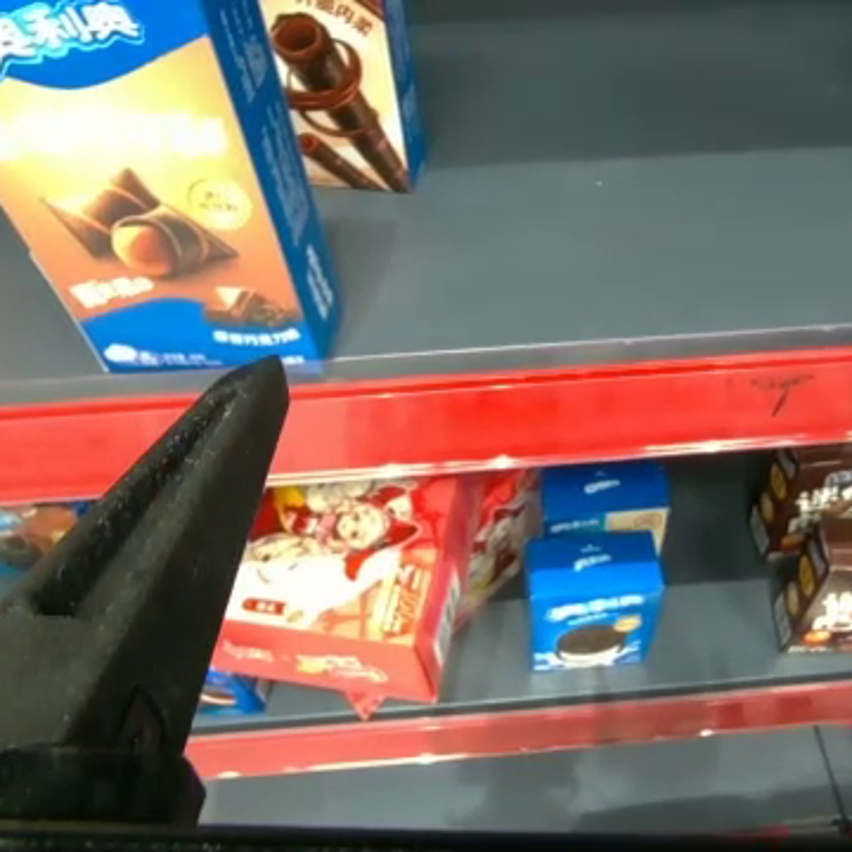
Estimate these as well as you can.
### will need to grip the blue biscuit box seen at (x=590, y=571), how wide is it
Probably around 9.5 centimeters.

